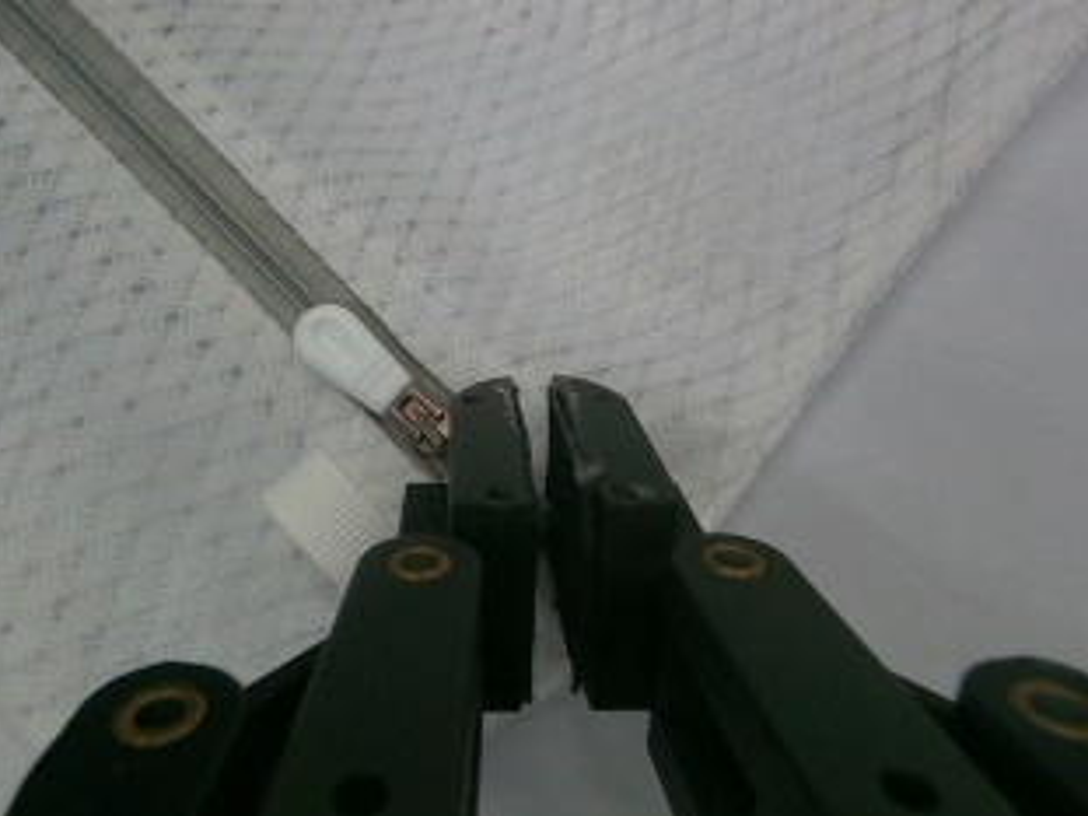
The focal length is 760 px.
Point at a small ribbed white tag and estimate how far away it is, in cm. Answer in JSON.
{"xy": [316, 506], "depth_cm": 10.2}
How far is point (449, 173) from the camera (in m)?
0.130
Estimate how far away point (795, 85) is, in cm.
13.3
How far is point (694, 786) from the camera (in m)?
0.066
